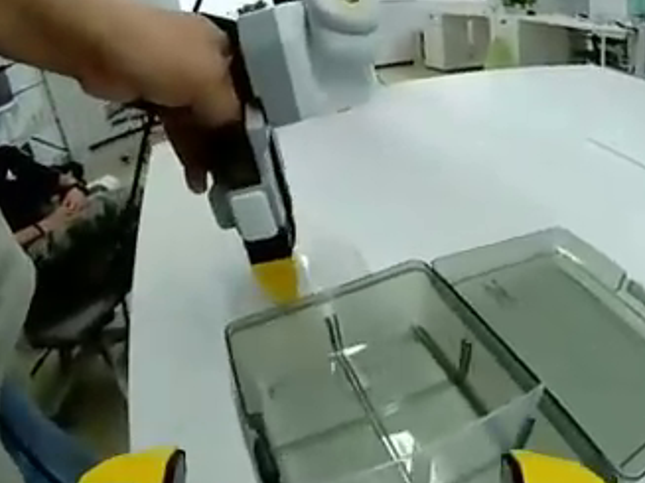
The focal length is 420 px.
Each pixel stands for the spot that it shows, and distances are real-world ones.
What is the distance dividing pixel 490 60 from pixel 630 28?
146.0cm

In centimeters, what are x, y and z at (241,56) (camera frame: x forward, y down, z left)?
(19.8, -9.7, 4.2)

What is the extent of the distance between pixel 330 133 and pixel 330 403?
1.514 ft

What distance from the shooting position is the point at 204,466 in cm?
18.8

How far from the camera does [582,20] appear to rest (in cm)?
289.0

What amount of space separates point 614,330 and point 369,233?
0.210 metres

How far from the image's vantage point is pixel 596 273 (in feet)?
0.757

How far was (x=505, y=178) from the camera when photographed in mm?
403

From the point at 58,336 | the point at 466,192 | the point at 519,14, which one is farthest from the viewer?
the point at 519,14

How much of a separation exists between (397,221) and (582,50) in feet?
13.983

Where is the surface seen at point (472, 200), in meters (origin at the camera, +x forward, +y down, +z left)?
(0.375, -0.041, -0.141)

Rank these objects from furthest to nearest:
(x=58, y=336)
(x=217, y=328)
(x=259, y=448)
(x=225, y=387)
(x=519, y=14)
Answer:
(x=519, y=14)
(x=58, y=336)
(x=217, y=328)
(x=225, y=387)
(x=259, y=448)

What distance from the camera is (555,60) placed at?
324.0 centimetres

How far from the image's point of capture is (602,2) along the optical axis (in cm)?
356.9

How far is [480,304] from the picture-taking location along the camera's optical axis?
0.223 m

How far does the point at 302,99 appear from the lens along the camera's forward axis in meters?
0.200

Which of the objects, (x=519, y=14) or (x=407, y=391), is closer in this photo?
(x=407, y=391)

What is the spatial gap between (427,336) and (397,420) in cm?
6.2

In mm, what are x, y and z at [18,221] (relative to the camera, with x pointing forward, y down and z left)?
(908, -69, 821)

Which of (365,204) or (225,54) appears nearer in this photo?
(225,54)

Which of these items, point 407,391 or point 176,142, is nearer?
point 407,391

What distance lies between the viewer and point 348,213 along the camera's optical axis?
1.261 ft

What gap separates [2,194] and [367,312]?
1.127 metres
